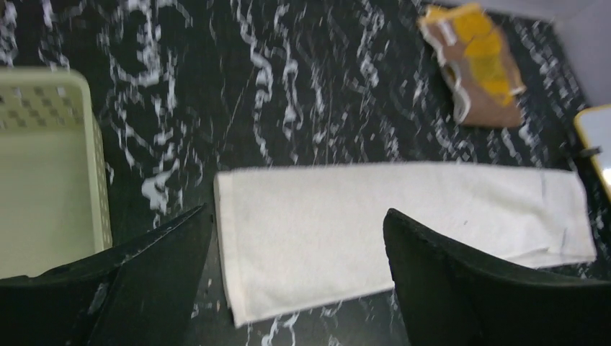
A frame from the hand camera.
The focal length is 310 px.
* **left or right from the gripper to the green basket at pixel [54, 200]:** Left.
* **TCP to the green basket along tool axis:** 8.5 cm.
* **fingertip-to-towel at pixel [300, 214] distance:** 21.8 cm.
